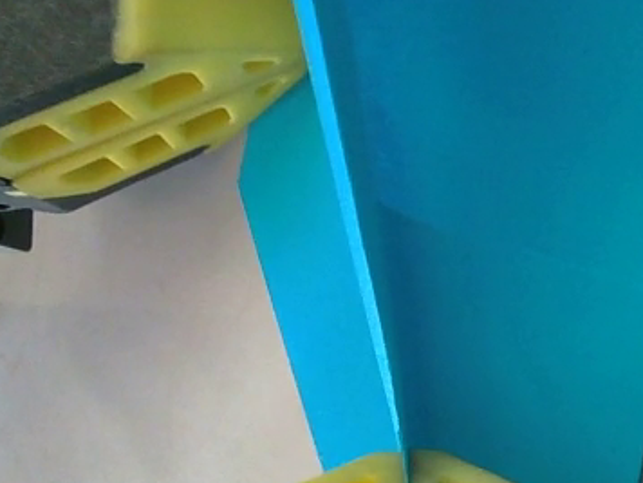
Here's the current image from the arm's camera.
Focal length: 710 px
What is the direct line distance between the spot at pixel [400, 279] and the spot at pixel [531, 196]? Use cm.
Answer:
2.3 centimeters
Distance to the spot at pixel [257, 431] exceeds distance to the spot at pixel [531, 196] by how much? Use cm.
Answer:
5.3 centimeters
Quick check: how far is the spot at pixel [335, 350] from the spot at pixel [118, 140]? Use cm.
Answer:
5.4 centimeters
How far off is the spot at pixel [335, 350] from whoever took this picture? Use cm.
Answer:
12.3 centimeters
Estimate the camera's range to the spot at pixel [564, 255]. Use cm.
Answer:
8.7 centimeters
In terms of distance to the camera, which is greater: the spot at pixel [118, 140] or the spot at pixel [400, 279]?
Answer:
the spot at pixel [118, 140]
